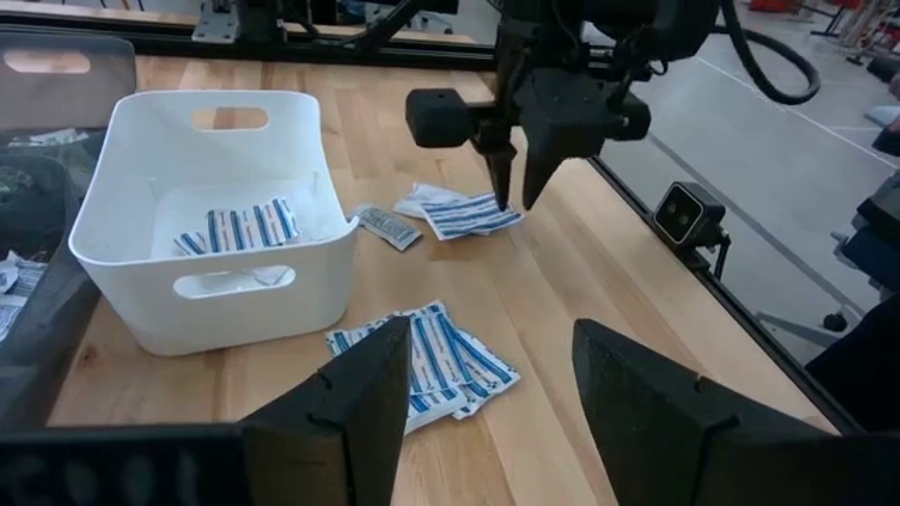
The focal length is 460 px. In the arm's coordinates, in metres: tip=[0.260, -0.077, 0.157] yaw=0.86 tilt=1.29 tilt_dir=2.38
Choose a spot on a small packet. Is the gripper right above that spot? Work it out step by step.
Small packet: pixel (383, 224)
Going straight down, the gripper lands: below the picture
Gap right in the picture ≈ -0.050 m
Gap up in the picture ≈ 0.250 m
Picture right, in the arm's axes = (cos(yaw), sin(yaw)) = (cos(0.86), sin(0.86)) = (0.652, 0.758)
Picture up, in the arm's axes = (-sin(yaw), cos(yaw)) = (-0.758, 0.652)
Move = gap right · picture right + gap up · picture up = -0.050 · (0.652, 0.758) + 0.250 · (-0.758, 0.652) = (-0.222, 0.125) m
New position = tip + move = (0.260, -0.077) + (-0.222, 0.125) = (0.038, 0.048) m
Distance to move = √((-0.222)² + 0.125²) = 0.255 m
Lined up (within 0.02 m)? 0.255 ≥ 0.02, so no
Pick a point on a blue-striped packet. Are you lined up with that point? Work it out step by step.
Blue-striped packet: pixel (467, 217)
Going straight down, the gripper lands: below the picture
Gap right in the picture ≈ 0.021 m
Gap up in the picture ≈ 0.273 m
Picture right, in the arm's axes = (cos(yaw), sin(yaw)) = (cos(0.86), sin(0.86)) = (0.652, 0.758)
Picture up, in the arm's axes = (-sin(yaw), cos(yaw)) = (-0.758, 0.652)
Move = gap right · picture right + gap up · picture up = 0.021 · (0.652, 0.758) + 0.273 · (-0.758, 0.652) = (-0.193, 0.194) m
New position = tip + move = (0.260, -0.077) + (-0.193, 0.194) = (0.067, 0.117) m
Distance to move = √((-0.193)² + 0.194²) = 0.274 m
Lined up (within 0.02 m)? 0.274 ≥ 0.02, so no
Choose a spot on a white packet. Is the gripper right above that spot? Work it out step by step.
White packet: pixel (429, 194)
Going straight down, the gripper lands: below the picture
Gap right in the picture ≈ -0.014 m
Gap up in the picture ≈ 0.306 m
Picture right, in the arm's axes = (cos(yaw), sin(yaw)) = (cos(0.86), sin(0.86)) = (0.652, 0.758)
Picture up, in the arm's axes = (-sin(yaw), cos(yaw)) = (-0.758, 0.652)
Move = gap right · picture right + gap up · picture up = -0.014 · (0.652, 0.758) + 0.306 · (-0.758, 0.652) = (-0.241, 0.189) m
New position = tip + move = (0.260, -0.077) + (-0.241, 0.189) = (0.019, 0.112) m
Distance to move = √((-0.241)² + 0.189²) = 0.306 m
Lined up (within 0.02 m)? 0.306 ≥ 0.02, so no
